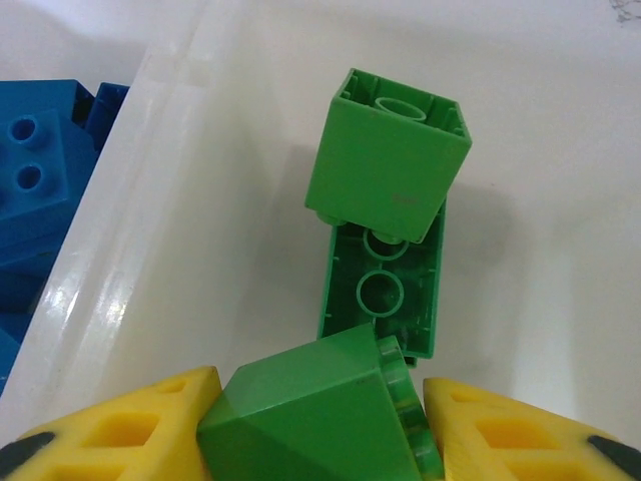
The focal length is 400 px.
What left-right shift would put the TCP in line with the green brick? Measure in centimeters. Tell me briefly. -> Close to 0.4 centimeters left.
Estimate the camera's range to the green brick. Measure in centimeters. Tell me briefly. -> Roughly 7.1 centimeters from the viewpoint.
